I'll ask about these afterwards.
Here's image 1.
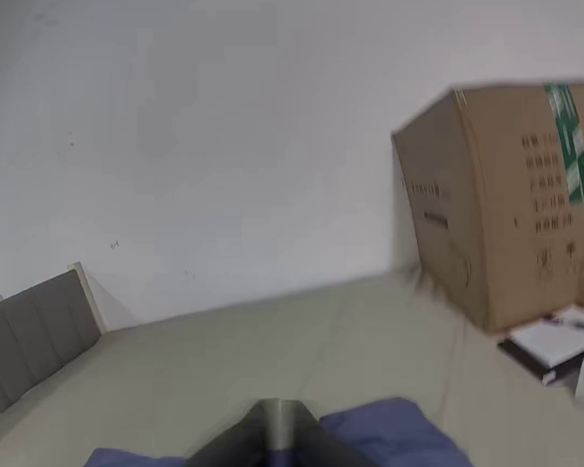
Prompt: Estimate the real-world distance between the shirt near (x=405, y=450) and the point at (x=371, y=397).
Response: about 5.9 inches

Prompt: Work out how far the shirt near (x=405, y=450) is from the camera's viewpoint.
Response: about 13.3 inches

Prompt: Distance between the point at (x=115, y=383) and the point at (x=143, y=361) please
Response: about 5.5 inches

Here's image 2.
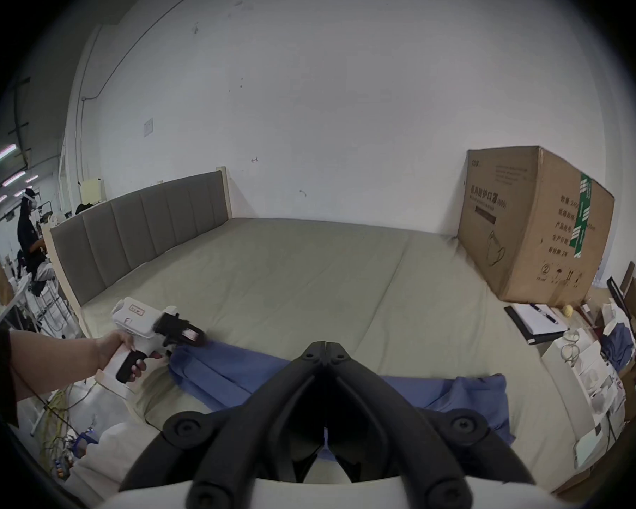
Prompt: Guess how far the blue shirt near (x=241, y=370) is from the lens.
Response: about 12.2 inches

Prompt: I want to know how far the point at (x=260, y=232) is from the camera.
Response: about 41.4 inches

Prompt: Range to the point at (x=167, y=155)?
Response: about 53.2 inches

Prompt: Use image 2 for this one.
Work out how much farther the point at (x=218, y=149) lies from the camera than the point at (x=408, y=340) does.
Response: about 32.5 inches

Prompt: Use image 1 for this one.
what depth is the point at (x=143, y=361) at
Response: about 35.1 inches

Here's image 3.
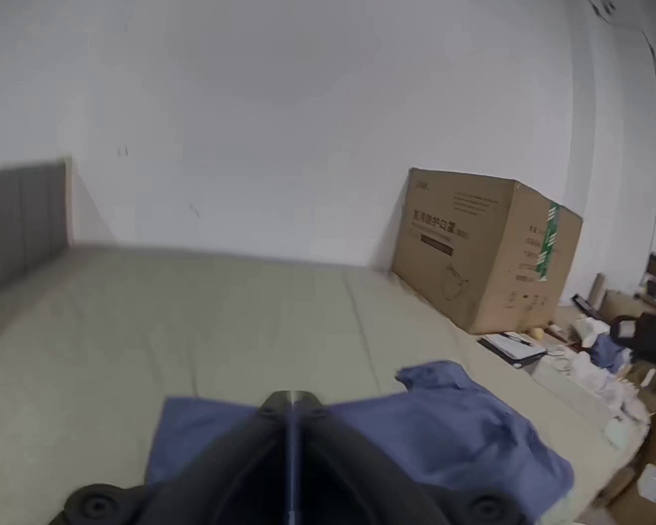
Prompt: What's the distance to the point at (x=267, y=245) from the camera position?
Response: about 46.7 inches

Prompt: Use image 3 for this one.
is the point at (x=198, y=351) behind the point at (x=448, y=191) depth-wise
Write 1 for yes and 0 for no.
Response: 0

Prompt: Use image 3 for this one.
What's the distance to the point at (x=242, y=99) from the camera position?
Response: about 38.0 inches

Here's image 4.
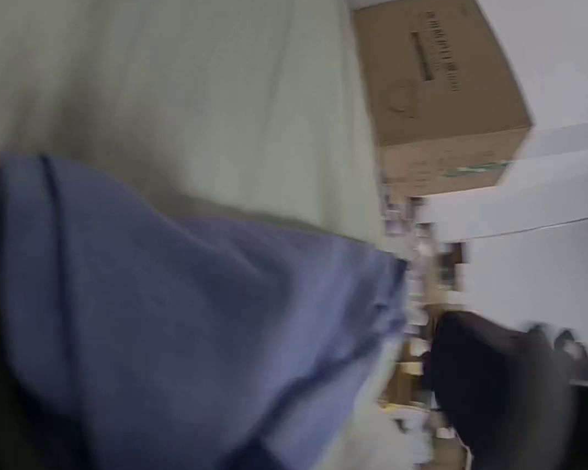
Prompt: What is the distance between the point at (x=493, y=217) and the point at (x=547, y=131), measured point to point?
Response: about 44.4 inches

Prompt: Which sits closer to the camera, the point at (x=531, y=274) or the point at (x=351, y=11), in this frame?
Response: the point at (x=351, y=11)

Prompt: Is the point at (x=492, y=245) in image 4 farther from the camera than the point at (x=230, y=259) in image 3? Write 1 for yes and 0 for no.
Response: 1

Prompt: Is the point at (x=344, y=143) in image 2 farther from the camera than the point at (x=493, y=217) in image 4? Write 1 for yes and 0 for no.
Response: 0

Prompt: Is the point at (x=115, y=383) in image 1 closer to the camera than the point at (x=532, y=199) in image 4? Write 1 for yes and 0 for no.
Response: 1

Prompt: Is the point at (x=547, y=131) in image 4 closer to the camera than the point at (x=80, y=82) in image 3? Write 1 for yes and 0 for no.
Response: 0

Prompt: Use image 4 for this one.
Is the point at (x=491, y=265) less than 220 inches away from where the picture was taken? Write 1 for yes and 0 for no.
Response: 1

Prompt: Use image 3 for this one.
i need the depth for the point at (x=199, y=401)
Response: about 14.9 inches

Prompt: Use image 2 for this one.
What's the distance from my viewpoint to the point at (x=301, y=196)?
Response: about 46.8 inches

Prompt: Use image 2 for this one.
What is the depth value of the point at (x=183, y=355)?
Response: about 12.1 inches

